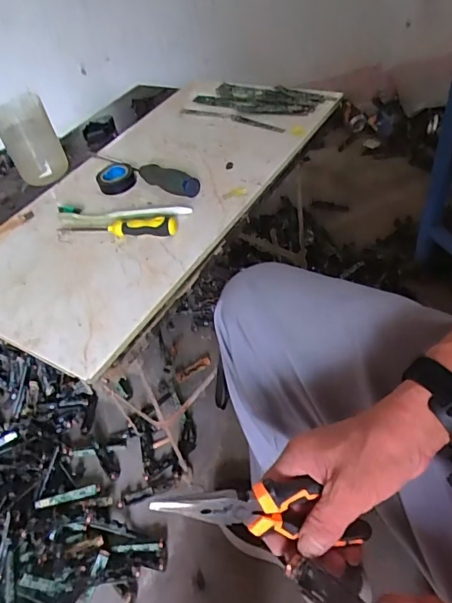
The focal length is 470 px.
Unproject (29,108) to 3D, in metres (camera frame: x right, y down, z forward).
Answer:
(-0.270, -0.265, 0.644)

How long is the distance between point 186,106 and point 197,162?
0.160m

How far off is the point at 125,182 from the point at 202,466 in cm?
49.4

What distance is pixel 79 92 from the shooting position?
138.2 cm

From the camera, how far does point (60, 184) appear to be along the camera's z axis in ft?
2.186

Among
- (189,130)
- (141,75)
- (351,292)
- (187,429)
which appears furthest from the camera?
(141,75)

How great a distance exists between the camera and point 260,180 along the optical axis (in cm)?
58.9

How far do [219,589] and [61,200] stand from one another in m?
0.594

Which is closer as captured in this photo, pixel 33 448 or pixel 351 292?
pixel 351 292

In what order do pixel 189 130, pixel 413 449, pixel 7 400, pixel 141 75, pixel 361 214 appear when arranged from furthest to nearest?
1. pixel 141 75
2. pixel 361 214
3. pixel 7 400
4. pixel 189 130
5. pixel 413 449

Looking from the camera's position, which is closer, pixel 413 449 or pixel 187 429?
pixel 413 449

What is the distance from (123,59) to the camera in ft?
4.271

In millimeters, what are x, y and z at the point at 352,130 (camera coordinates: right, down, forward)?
(322, -437, 1198)

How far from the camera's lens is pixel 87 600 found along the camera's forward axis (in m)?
0.672

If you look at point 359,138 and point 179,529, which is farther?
point 359,138

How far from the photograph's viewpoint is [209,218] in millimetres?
561

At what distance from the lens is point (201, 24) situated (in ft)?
3.840

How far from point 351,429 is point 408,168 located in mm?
988

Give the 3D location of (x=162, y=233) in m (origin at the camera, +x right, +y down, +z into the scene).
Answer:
(-0.073, -0.078, 0.540)

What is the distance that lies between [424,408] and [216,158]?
0.441m

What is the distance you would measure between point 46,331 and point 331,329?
0.281m

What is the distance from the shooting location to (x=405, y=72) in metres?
1.202

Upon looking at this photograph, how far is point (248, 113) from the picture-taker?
69.1 cm
